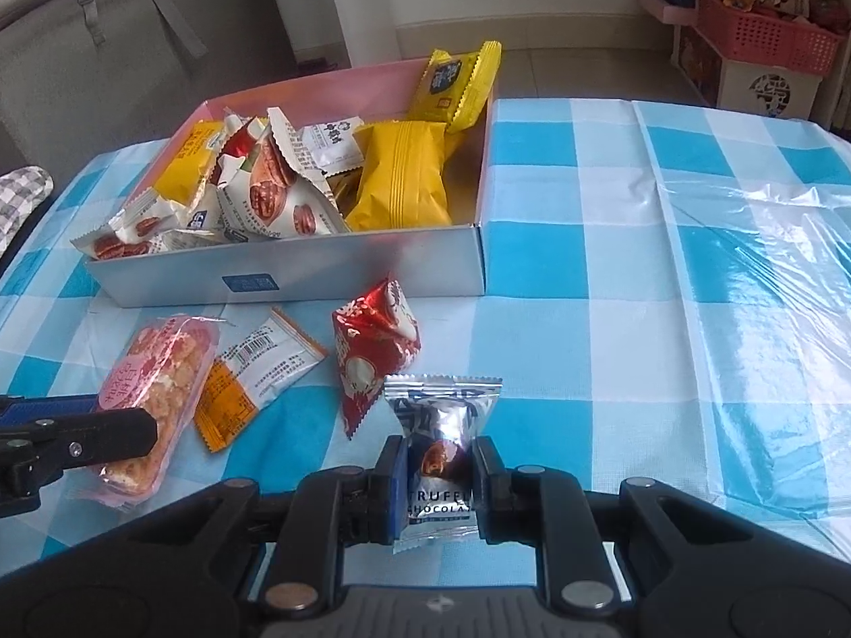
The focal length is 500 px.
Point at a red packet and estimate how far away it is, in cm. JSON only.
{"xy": [375, 350], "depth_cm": 19.9}
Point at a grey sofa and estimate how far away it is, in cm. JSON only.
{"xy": [72, 50], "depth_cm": 43.6}
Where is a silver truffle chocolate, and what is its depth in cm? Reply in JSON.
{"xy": [441, 448], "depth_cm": 13.7}
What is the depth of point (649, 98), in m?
0.93
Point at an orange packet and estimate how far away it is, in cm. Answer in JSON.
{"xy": [254, 377], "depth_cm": 23.4}
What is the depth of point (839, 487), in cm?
16.0
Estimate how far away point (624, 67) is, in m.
1.03
